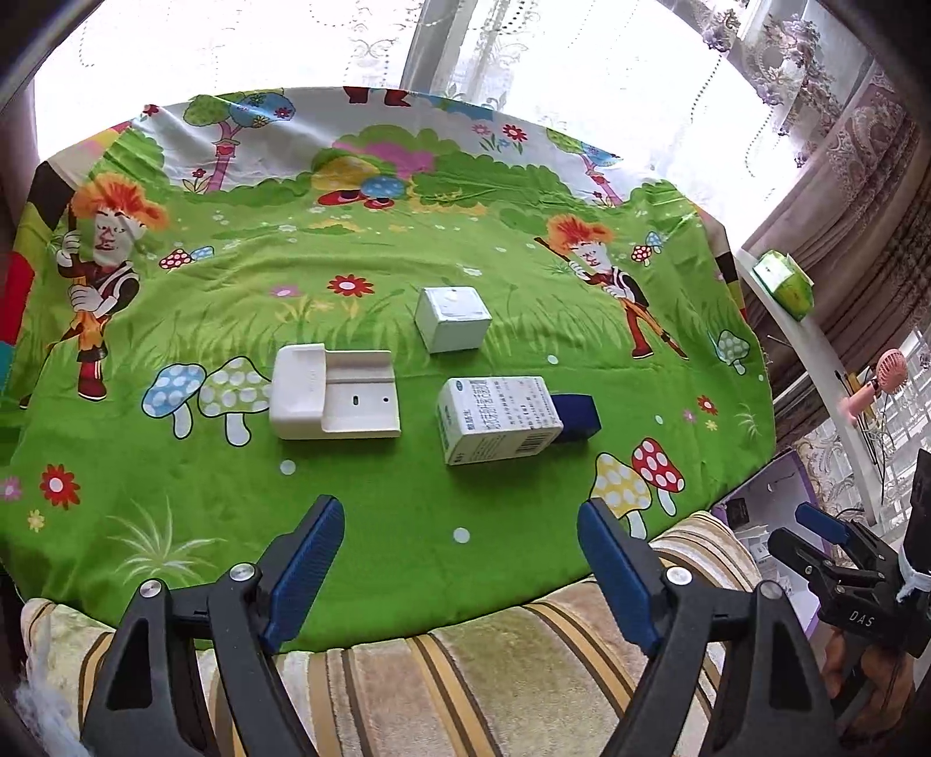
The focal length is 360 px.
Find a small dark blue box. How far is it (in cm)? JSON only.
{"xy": [576, 416], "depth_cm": 24.9}
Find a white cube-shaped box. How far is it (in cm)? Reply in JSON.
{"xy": [452, 318], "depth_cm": 25.4}
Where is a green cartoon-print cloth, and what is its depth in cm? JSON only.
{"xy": [407, 495], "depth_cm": 20.9}
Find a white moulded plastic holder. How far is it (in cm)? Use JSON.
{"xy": [335, 392], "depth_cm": 23.3}
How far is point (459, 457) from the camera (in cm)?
22.0
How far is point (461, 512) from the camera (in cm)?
21.3
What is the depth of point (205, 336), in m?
0.224
